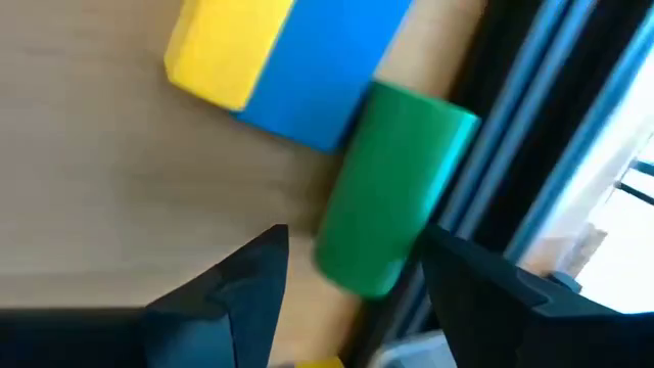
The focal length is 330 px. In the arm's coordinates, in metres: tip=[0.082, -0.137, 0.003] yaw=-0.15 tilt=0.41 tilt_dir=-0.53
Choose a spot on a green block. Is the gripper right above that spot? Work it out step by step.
Green block: pixel (393, 187)
Where the gripper would land: (357, 237)
Offset right in the picture ~ 0.006 m
Offset up in the picture ~ 0.022 m
Picture right, in the arm's axes = (cos(yaw), sin(yaw)) = (cos(-0.15), sin(-0.15)) = (0.989, -0.149)
Picture up, in the arm's axes = (-sin(yaw), cos(yaw)) = (0.149, 0.989)
Move = offset right * picture right + offset up * picture up = 0.006 * (0.989, -0.149) + 0.022 * (0.149, 0.989) = (0.009, 0.021) m
New position = tip + move = (0.082, -0.137) + (0.009, 0.021) = (0.091, -0.116) m
Distance to move = sqrt(0.009**2 + 0.021**2) = 0.023 m
Lined up (within 0.02 m)? 0.023 >= 0.02, so no
